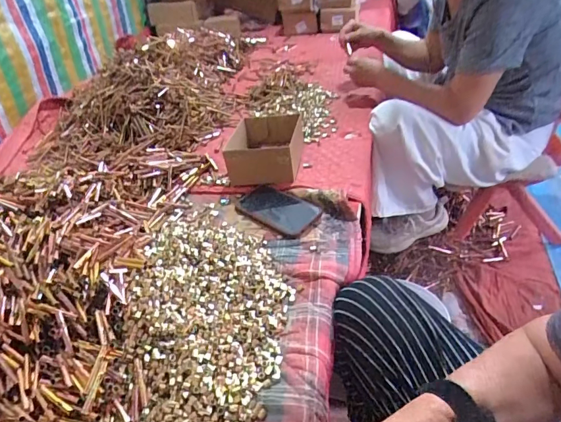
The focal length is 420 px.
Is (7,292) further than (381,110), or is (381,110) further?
(381,110)

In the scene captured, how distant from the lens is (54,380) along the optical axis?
482mm

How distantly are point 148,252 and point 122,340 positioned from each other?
13.9cm

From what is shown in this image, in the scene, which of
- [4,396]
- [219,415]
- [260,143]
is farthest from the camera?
[260,143]

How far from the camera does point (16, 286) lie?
596mm

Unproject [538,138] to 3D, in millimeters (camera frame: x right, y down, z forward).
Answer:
(629, -177, 1019)

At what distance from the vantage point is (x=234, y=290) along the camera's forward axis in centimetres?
58.1

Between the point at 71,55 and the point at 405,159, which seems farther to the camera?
the point at 71,55

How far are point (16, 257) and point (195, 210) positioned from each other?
0.288 m

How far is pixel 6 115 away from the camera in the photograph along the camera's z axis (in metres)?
1.086

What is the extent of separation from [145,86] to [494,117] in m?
0.828

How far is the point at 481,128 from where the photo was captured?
0.982 meters

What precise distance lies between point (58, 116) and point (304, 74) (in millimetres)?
730

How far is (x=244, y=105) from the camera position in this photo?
3.715 feet

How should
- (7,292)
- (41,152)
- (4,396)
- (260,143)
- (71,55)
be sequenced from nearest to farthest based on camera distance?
1. (4,396)
2. (7,292)
3. (260,143)
4. (41,152)
5. (71,55)

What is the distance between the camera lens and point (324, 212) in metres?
0.699

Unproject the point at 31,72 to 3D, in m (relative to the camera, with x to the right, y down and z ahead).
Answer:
(-0.687, -0.381, 1.156)

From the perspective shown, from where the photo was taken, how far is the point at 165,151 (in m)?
0.914

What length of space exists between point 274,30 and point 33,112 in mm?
967

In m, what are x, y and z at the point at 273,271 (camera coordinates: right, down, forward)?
(-0.010, 0.087, 0.603)

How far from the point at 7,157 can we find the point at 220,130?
0.538 metres

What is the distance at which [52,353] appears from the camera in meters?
0.518
